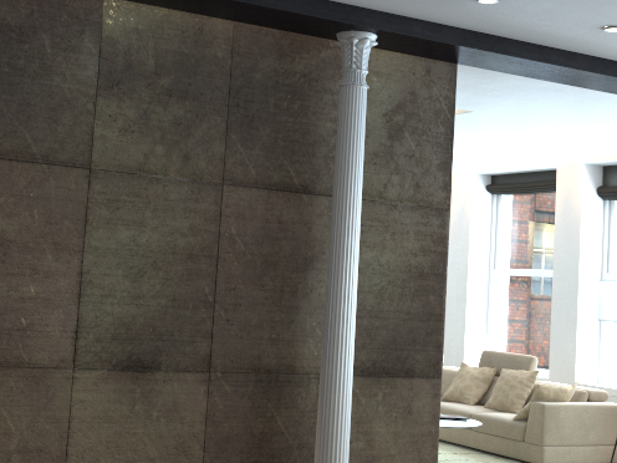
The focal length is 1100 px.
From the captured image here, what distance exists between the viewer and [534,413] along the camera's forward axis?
10.2m

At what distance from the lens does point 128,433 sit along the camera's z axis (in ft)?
18.5

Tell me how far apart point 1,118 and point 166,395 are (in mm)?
1649

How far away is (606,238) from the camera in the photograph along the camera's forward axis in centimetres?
1201

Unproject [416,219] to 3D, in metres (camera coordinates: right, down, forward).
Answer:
(0.64, -0.07, 6.59)

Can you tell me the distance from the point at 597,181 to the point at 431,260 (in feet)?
19.5

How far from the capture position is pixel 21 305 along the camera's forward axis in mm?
5370

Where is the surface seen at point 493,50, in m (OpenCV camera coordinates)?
(1.06, -1.04, 6.35)

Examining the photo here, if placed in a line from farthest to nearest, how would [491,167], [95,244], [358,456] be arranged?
[491,167], [358,456], [95,244]

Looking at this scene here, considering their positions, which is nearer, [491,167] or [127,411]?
[127,411]

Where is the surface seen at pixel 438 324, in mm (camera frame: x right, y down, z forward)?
(773, 549, 6660)

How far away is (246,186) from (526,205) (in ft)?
25.4

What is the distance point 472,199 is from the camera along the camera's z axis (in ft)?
44.3

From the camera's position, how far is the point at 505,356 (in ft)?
38.2

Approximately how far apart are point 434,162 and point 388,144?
346 mm

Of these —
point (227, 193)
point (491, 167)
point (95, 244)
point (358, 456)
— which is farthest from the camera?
point (491, 167)

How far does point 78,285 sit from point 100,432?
75 centimetres

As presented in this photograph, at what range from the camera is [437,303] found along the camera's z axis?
21.8 feet

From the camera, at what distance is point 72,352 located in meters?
5.50

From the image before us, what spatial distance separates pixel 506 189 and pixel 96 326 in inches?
335

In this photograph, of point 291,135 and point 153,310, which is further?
point 291,135

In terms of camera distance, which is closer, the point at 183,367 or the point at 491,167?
the point at 183,367

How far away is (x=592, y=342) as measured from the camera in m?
11.9
